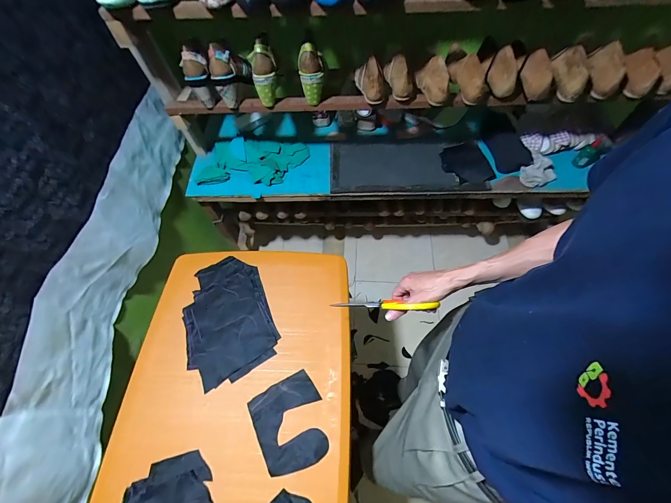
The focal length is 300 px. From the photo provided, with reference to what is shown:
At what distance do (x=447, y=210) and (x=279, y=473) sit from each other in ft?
3.495

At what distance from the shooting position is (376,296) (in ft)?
4.979

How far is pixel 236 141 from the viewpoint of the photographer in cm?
111.3

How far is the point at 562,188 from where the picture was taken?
3.397ft

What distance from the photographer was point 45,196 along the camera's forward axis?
0.612m

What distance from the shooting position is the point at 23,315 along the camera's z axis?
58.7 centimetres

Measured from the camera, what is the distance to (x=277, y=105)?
0.875m

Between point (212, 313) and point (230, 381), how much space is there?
16.2 centimetres

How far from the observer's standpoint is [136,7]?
2.083 ft

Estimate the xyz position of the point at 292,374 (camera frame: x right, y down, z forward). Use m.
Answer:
(-0.094, 0.271, 0.655)

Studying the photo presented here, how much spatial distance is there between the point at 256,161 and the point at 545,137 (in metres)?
1.085

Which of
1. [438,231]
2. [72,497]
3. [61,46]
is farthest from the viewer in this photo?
[438,231]

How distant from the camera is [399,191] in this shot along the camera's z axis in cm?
103.2

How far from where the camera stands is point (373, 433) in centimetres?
113.1

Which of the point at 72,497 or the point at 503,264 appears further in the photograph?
the point at 72,497

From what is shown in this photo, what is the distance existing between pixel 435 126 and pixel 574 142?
19.63 inches

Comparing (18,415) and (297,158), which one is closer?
(18,415)

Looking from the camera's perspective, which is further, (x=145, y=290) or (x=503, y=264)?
(x=145, y=290)

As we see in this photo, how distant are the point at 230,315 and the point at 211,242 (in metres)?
0.622

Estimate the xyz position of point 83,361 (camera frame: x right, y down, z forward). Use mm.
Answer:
(-597, 260, 704)

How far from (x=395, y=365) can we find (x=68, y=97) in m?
1.412

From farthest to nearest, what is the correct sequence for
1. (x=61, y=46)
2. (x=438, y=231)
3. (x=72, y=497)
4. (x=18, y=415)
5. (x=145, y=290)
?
(x=438, y=231)
(x=145, y=290)
(x=61, y=46)
(x=72, y=497)
(x=18, y=415)

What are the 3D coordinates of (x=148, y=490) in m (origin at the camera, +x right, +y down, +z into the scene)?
(-0.350, 0.446, 0.556)
